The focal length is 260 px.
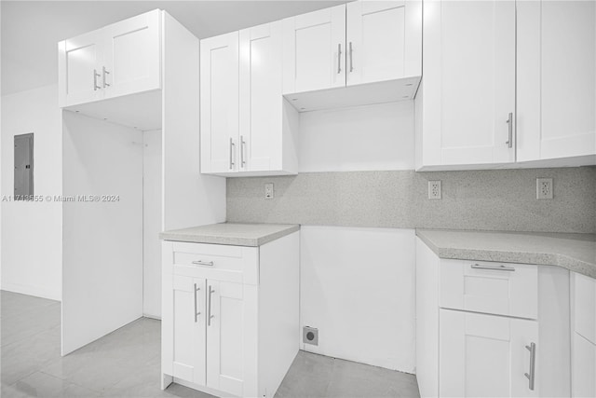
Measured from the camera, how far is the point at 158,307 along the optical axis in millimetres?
2449

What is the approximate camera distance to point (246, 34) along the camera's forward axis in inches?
69.0

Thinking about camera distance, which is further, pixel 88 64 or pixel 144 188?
pixel 144 188

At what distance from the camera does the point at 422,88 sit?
144 centimetres

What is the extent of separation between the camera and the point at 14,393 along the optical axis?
151 centimetres

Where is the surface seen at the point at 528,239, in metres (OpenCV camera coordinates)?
(1.21, 0.21, 1.33)

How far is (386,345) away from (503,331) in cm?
92

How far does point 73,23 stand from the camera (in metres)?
2.03

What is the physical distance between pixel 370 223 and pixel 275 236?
71cm

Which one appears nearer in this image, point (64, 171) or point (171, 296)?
point (171, 296)

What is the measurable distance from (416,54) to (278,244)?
4.46 ft

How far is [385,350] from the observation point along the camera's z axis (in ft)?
5.90

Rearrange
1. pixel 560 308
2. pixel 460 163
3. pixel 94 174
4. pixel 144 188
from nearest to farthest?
pixel 560 308 → pixel 460 163 → pixel 94 174 → pixel 144 188

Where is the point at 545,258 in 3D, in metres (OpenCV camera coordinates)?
(0.97, 0.23, 1.00)

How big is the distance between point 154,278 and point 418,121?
263cm

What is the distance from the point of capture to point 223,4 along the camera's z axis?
1782mm

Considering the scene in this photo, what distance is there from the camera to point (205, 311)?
1458 mm

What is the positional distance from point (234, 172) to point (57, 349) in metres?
1.95

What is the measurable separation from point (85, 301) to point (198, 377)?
4.21 feet

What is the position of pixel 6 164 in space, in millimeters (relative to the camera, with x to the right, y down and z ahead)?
(-3750, -443, 3275)

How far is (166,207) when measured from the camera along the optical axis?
161 cm

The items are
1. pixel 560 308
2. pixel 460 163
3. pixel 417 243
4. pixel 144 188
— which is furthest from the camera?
pixel 144 188

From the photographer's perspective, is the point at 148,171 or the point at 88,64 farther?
the point at 148,171
